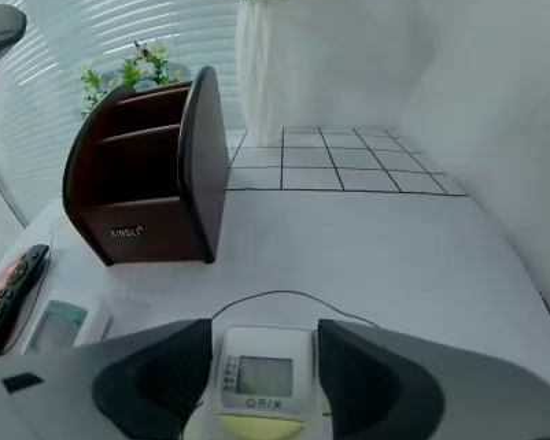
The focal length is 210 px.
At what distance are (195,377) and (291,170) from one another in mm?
233

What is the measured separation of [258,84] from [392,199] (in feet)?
0.733

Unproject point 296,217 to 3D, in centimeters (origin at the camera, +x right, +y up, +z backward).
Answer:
(2.1, 0.3, -19.4)

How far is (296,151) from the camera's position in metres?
0.302

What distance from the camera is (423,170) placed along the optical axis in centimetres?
26.7

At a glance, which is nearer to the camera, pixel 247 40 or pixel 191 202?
pixel 191 202

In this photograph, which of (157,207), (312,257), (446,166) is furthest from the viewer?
(446,166)

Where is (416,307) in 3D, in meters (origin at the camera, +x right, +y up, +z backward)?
(0.100, -0.061, -0.125)

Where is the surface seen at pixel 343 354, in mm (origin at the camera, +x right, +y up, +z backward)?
(27, -52, -72)

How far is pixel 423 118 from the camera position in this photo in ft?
1.015

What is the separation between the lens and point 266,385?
8.2 cm

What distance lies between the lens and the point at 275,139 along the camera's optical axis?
1.060ft

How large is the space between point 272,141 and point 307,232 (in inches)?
7.84

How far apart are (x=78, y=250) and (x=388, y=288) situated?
28.3cm

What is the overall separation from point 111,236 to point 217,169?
10.7 cm

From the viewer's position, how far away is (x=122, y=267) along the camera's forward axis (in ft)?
0.483

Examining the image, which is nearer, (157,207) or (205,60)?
(157,207)

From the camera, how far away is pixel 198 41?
1.020 feet

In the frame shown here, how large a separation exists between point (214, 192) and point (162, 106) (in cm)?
9.2

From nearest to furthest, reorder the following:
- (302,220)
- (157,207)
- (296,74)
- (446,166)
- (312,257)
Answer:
1. (157,207)
2. (312,257)
3. (302,220)
4. (446,166)
5. (296,74)

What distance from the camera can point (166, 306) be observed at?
0.126 meters

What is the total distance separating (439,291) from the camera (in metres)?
0.133

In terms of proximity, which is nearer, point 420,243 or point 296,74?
point 420,243
